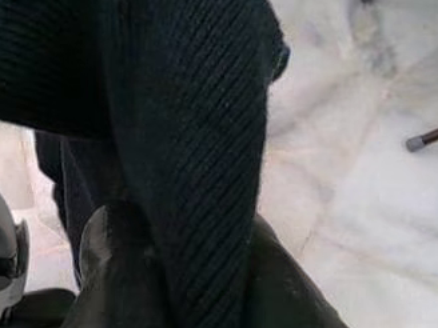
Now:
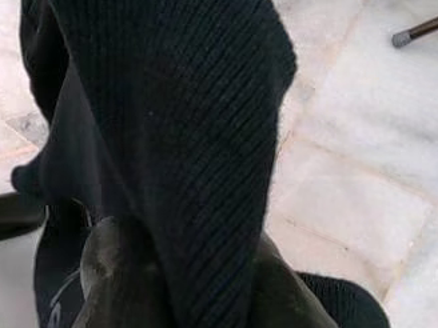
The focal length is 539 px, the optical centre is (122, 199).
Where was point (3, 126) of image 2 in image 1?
[40, 225]
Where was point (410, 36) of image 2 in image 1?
[423, 141]
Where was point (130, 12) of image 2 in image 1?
on the gripper
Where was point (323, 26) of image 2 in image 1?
[340, 132]
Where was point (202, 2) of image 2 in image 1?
on the gripper
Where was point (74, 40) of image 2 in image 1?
on the gripper
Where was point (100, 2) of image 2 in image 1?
on the gripper
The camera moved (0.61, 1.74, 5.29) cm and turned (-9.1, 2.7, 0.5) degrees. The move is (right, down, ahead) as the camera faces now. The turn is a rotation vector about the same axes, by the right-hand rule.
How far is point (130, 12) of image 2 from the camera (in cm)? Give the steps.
Match in image 1: it moves with the camera, so can't triangulate
Estimated depth ≈ 6.6 cm
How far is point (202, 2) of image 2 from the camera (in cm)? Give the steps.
Match in image 1: it moves with the camera, so can't triangulate
Estimated depth ≈ 6.2 cm
